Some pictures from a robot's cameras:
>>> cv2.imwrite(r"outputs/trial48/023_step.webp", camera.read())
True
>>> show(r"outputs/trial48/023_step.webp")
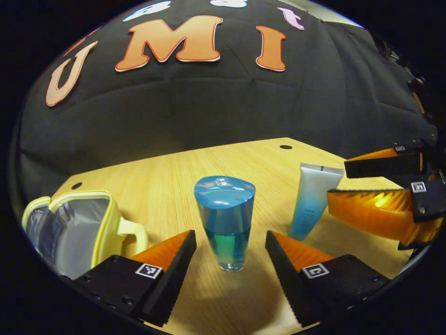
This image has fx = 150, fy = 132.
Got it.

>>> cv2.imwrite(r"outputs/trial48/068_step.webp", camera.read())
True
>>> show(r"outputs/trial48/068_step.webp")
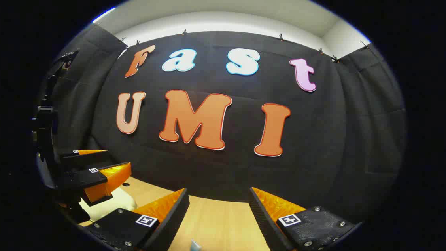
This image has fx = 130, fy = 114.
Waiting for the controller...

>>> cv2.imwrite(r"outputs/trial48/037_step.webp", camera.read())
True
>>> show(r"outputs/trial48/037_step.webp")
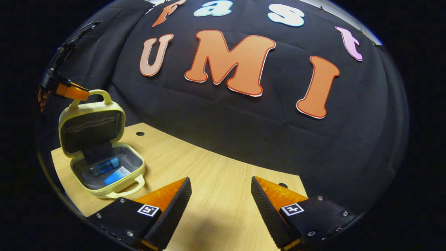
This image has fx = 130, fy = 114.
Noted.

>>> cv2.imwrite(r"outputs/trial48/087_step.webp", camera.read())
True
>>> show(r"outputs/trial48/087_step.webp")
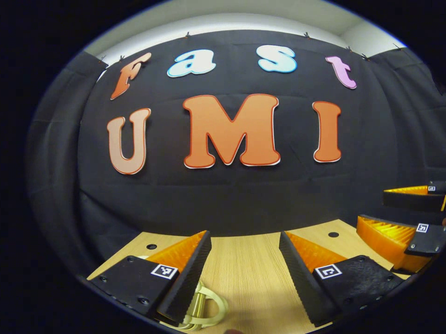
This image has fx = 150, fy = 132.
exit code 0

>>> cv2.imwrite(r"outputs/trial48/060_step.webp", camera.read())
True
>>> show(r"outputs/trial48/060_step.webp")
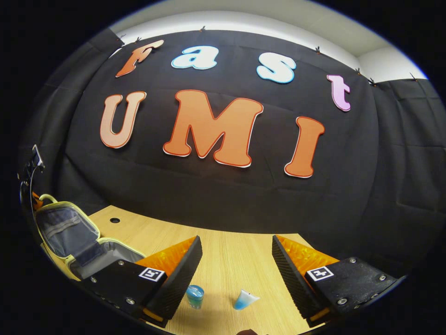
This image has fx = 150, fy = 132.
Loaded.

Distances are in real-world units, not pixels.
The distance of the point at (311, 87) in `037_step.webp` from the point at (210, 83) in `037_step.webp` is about 45 cm.
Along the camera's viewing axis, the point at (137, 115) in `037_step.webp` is 79 cm out.
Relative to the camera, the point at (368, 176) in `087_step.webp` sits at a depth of 52 cm.
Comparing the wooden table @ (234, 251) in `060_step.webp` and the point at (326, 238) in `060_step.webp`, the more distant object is the point at (326, 238) in `060_step.webp`.
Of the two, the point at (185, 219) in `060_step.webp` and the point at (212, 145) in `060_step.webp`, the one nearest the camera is the point at (212, 145) in `060_step.webp`.
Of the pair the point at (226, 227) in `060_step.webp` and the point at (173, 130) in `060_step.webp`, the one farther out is the point at (226, 227) in `060_step.webp`.
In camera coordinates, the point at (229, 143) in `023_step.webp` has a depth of 64 cm.
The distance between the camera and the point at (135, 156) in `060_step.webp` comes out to 61 cm.
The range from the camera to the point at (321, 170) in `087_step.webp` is 55 cm.
